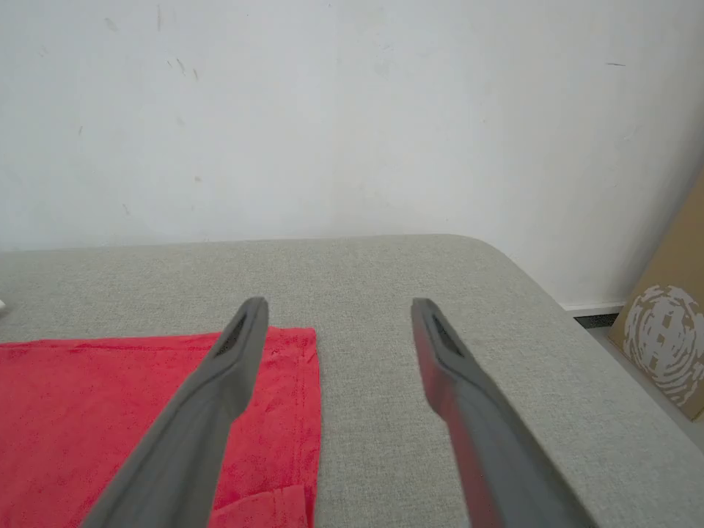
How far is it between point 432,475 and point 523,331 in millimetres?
182

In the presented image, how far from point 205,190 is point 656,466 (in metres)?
0.63

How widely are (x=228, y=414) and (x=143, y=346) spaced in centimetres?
24.3

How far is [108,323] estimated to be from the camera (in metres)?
0.30

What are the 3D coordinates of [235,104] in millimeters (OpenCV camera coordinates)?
(-169, -229, 535)

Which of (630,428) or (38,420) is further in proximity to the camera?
(630,428)

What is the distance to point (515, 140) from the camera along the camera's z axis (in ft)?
2.01

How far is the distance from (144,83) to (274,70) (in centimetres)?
17.9

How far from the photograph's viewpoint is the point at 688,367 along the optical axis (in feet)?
2.21

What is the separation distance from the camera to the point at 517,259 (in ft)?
2.41

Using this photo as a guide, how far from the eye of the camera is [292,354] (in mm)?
283

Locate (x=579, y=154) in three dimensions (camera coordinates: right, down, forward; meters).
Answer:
(0.389, -0.187, 0.637)

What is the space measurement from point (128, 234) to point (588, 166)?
0.80 m

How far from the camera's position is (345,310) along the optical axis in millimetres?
345

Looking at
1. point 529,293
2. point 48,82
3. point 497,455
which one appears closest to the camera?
point 497,455

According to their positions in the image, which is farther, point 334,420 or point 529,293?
point 529,293

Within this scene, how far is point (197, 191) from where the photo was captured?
1.937ft

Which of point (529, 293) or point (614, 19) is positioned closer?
point (529, 293)

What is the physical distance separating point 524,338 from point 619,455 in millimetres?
117

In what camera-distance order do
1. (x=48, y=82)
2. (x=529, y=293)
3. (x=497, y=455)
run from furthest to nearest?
1. (x=48, y=82)
2. (x=529, y=293)
3. (x=497, y=455)

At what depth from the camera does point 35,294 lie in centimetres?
33.8

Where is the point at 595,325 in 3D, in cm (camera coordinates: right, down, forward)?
(58.6, 14.8, 86.9)

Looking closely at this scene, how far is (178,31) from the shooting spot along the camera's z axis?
18.99 inches
